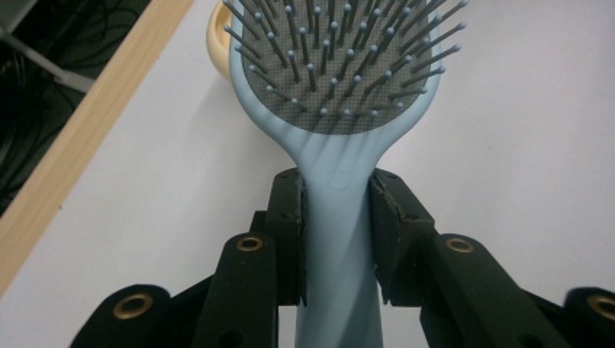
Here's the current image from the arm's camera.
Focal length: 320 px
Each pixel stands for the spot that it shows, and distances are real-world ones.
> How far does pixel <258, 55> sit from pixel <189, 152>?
10.0in
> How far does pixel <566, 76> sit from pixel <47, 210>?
21.5in
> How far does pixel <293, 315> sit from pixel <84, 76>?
63.3in
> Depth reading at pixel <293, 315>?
9.8in
